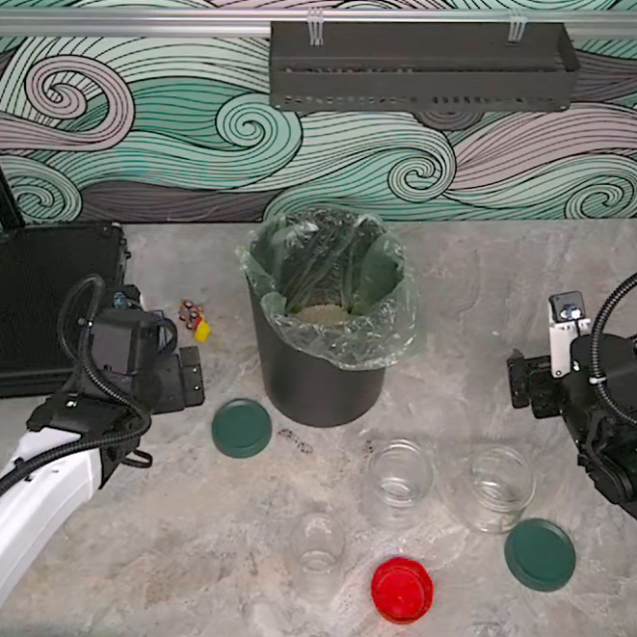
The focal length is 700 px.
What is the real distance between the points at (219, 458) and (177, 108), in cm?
54.6
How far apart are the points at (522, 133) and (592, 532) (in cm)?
61.7
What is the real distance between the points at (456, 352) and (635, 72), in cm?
49.5
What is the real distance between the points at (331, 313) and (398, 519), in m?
0.310
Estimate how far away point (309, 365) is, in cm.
82.3
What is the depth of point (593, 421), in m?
0.653
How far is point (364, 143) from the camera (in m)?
1.145
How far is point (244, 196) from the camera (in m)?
1.227
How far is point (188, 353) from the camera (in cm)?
80.9
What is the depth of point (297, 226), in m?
0.913
